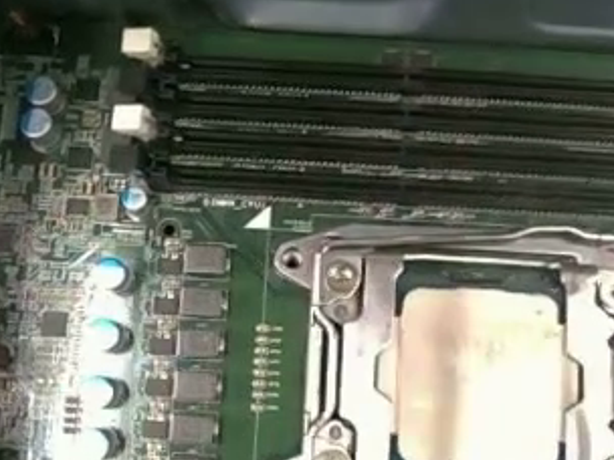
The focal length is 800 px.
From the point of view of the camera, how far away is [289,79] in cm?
21.6

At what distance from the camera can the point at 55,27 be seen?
22.2 centimetres

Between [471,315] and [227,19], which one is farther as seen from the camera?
[227,19]

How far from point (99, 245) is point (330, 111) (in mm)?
70

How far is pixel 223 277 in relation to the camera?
0.206m

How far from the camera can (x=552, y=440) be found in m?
0.191

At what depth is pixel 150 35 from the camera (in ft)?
0.661

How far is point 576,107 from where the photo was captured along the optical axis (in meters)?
0.216

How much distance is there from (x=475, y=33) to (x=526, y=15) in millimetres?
15

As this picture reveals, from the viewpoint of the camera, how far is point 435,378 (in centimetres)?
19.4

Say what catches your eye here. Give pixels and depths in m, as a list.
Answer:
- cpu (481, 374): 0.194 m
- metal-framed socket (332, 366): 0.197 m

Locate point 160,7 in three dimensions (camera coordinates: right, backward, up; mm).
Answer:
(-39, -215, 59)

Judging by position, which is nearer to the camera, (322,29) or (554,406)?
(554,406)

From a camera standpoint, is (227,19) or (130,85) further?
(227,19)

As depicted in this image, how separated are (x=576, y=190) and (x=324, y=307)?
7.4 cm

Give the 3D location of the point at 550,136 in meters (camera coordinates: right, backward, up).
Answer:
(0.065, -0.213, 0.025)

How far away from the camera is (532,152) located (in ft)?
0.694

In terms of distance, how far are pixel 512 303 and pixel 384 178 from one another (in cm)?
4.6
